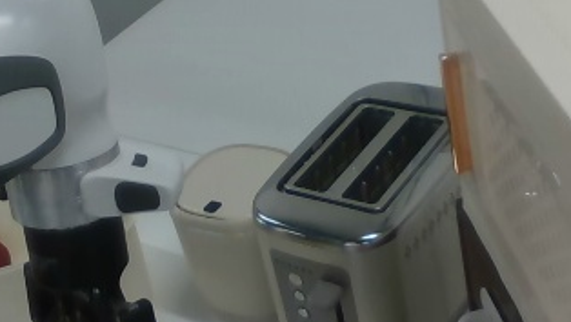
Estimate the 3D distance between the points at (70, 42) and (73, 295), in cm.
21.1
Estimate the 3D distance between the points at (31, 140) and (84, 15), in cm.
10.0
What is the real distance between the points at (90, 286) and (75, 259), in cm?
2.5
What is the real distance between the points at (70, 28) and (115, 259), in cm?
18.2
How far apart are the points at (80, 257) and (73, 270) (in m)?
0.012
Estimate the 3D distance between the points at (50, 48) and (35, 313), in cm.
26.9
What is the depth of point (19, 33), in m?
0.723
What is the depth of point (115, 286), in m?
0.825
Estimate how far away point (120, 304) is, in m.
0.818
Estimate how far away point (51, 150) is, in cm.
76.3
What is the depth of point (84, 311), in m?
0.835
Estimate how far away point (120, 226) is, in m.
0.827
